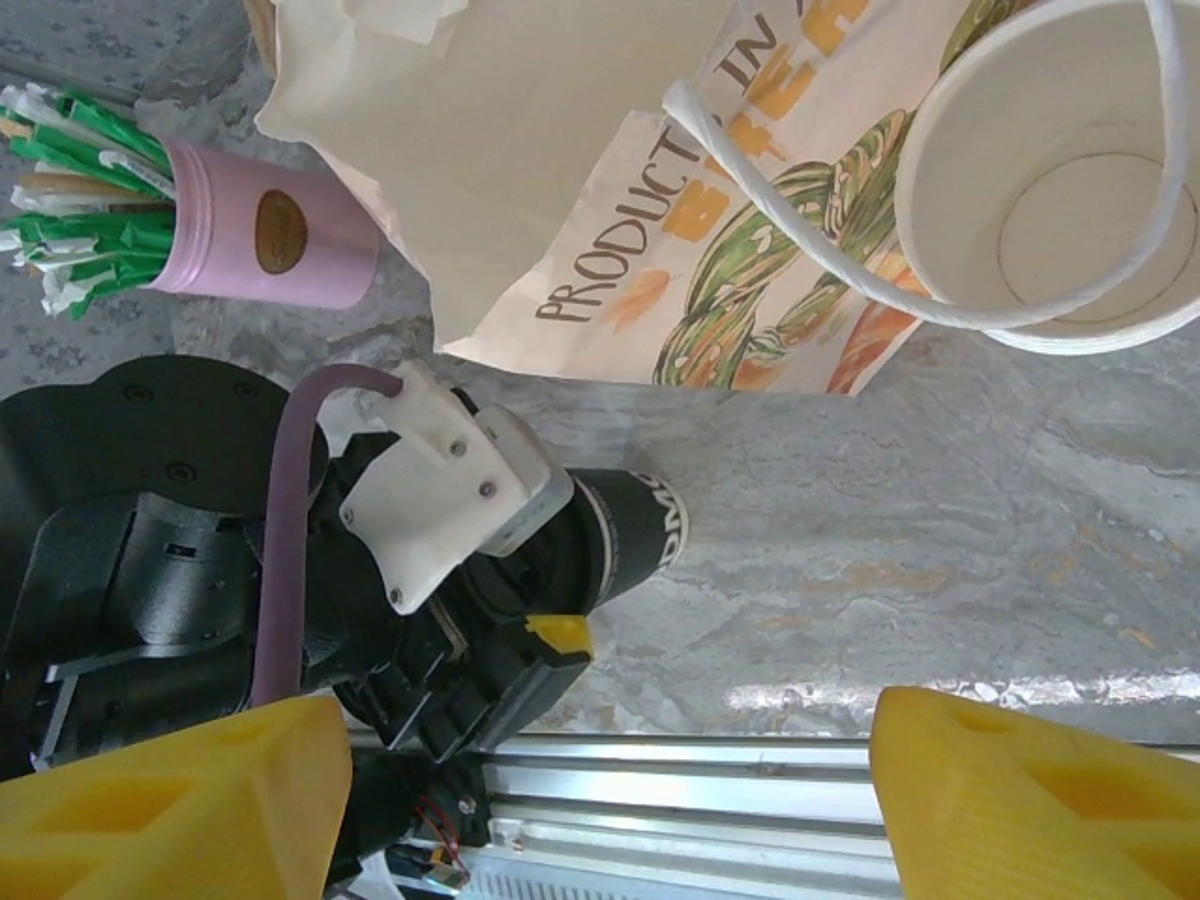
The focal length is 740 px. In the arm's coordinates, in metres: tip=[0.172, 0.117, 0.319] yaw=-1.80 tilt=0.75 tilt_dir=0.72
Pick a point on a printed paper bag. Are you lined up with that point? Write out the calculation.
Printed paper bag: pixel (619, 263)
Going straight down, the gripper lands at: (1009, 504)
Gap right in the image ≈ -0.038 m
Gap up in the image ≈ 0.073 m
Image right, in the arm's axes = (cos(yaw), sin(yaw)) = (cos(-1.80), sin(-1.80)) = (-0.227, -0.974)
Image up, in the arm's axes = (-sin(yaw), cos(yaw)) = (0.974, -0.227)
Move = gap right × image right + gap up × image up = -0.038 × (-0.227, -0.974) + 0.073 × (0.974, -0.227) = (0.080, 0.020) m
Target = tip + move = (0.172, 0.117) + (0.080, 0.020) = (0.252, 0.137) m
Length of the move = √(0.080² + 0.020²) = 0.082 m
Lined up (within 0.02 m)? 0.082 ≥ 0.02, so no
